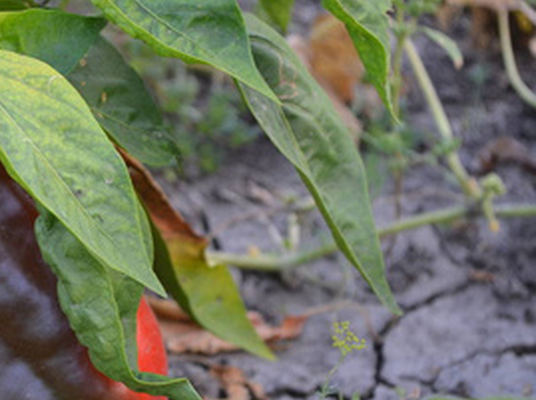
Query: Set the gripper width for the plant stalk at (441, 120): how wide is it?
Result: About 5 millimeters.
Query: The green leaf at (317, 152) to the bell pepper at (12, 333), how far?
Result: About 114 millimeters.
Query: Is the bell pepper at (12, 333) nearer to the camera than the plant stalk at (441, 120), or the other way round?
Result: The bell pepper.
